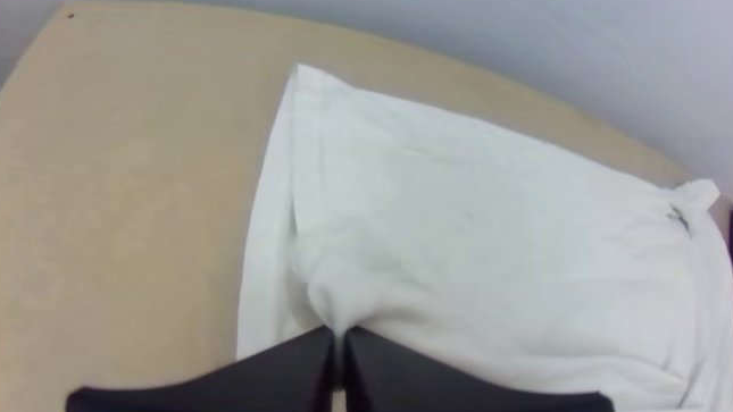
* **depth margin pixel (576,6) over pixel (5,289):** 173 mm
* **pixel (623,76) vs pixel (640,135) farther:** pixel (640,135)
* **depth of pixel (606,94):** 432 mm
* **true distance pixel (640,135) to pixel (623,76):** 149 mm
